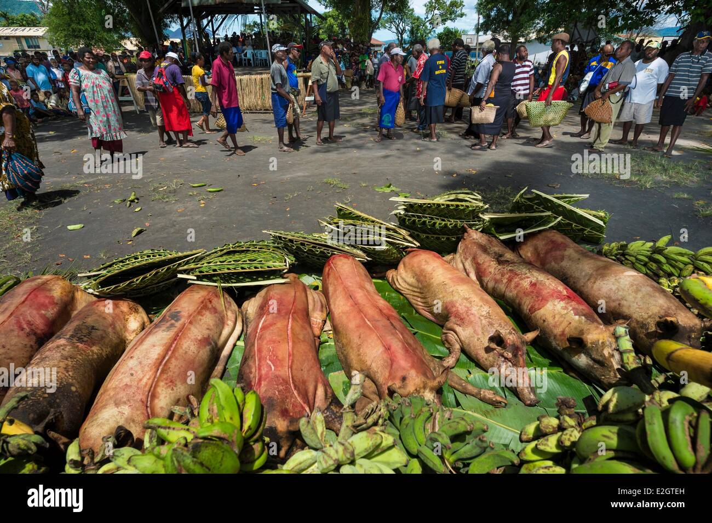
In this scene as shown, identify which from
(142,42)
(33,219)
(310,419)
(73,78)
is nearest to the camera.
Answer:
(310,419)

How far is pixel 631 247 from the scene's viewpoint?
4039mm

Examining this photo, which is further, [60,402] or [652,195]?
[652,195]

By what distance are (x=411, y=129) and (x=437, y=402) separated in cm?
1140

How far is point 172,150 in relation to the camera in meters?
10.2

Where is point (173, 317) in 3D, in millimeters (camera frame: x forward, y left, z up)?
(2830, 1414, -437)

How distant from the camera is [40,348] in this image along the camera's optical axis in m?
2.74

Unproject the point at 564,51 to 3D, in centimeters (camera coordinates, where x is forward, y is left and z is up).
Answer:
(946, -541, 544)

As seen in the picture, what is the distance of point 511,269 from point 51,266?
560 centimetres

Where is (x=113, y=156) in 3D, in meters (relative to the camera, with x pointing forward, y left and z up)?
(9.23, 6.13, 2.64)

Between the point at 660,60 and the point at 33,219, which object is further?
the point at 660,60

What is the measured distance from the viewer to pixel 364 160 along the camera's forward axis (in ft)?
29.8

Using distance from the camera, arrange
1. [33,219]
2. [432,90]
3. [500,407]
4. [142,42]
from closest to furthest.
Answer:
[500,407], [33,219], [432,90], [142,42]

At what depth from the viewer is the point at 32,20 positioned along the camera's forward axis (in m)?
62.9

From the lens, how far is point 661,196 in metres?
6.59

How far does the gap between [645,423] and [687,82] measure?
1063cm

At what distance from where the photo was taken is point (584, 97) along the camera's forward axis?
11250mm

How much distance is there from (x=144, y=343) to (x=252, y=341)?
2.45ft

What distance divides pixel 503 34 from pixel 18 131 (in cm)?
4543

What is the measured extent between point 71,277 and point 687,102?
12618mm

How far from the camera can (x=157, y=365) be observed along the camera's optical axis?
2.46 meters

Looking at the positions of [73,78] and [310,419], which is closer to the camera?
[310,419]

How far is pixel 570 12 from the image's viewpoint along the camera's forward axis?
2127 cm
